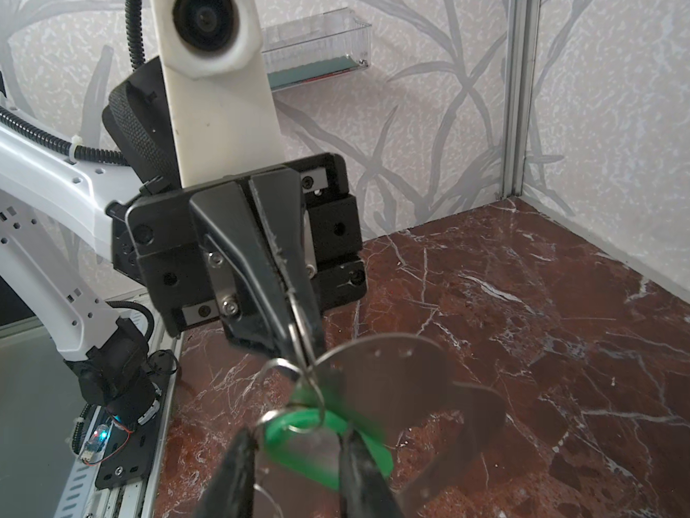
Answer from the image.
far object the surface at column 146, row 139 vs the surface at column 556, row 246	surface at column 556, row 246
point-to-point distance the surface at column 556, row 246–the surface at column 66, row 426 (centimeters)	83.3
distance camera to the surface at column 66, row 426 (centimeters)	49.1
depth at the surface at column 173, row 237 (centimeters)	13.6
range offset the surface at column 606, row 30 behind the surface at column 127, row 405 (centimeters)	10.6
